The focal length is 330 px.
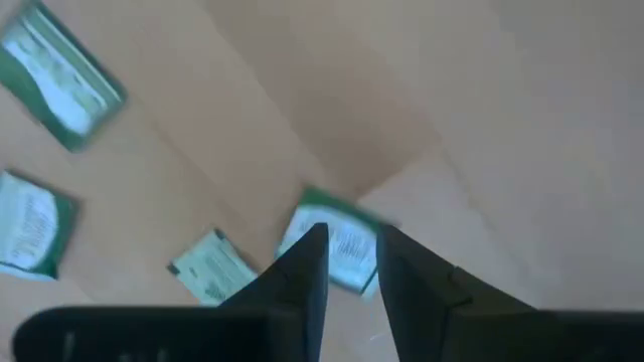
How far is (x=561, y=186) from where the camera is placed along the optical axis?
5.50 inches

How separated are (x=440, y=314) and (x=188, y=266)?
0.441 feet

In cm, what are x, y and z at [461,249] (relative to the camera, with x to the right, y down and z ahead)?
(6.4, 3.2, 15.0)

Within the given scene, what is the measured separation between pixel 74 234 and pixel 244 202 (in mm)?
90

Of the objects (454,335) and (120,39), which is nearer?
(454,335)

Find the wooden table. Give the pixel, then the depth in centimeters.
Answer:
(483,120), 13.6 centimeters

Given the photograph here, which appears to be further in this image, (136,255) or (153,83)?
(136,255)

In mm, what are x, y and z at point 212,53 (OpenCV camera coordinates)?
(-46, -53, 136)

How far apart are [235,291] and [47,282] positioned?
0.101 meters

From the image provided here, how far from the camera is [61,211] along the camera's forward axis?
158 millimetres

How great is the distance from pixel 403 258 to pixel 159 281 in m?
0.136

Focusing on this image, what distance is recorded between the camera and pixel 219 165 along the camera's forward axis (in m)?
0.148

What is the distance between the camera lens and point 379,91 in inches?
5.34

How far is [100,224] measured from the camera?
0.160 meters

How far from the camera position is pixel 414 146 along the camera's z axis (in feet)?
0.459

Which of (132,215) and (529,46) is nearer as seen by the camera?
(529,46)

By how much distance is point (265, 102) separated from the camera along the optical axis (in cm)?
14.0

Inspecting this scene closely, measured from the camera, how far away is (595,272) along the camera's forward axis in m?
0.148
